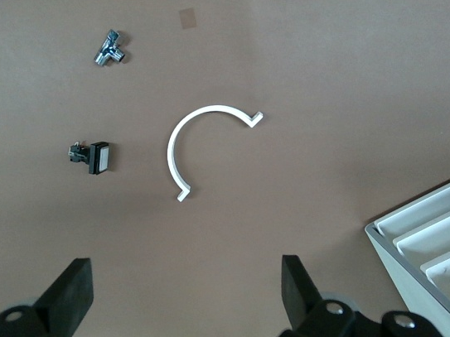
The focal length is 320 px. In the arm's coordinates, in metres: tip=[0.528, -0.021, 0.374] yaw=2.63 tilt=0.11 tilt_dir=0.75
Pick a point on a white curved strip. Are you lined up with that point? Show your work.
White curved strip: pixel (251, 122)
Going straight down, the gripper lands at: (210, 135)
Gap right in the picture ~ 0.067 m
Gap up in the picture ~ 0.024 m
Picture right, in the arm's axes = (cos(yaw), sin(yaw)) = (cos(2.63), sin(2.63)) = (-0.872, 0.490)
Picture up, in the arm's axes = (-sin(yaw), cos(yaw)) = (-0.490, -0.872)
Move = gap right * picture right + gap up * picture up = 0.067 * (-0.872, 0.490) + 0.024 * (-0.490, -0.872) = (-0.070, 0.012) m
New position = tip + move = (0.528, -0.021) + (-0.070, 0.012) = (0.458, -0.009) m
Length of the move = sqrt((-0.070)**2 + 0.012**2) = 0.071 m
Lined up (within 0.02 m)? 0.071 >= 0.02, so no
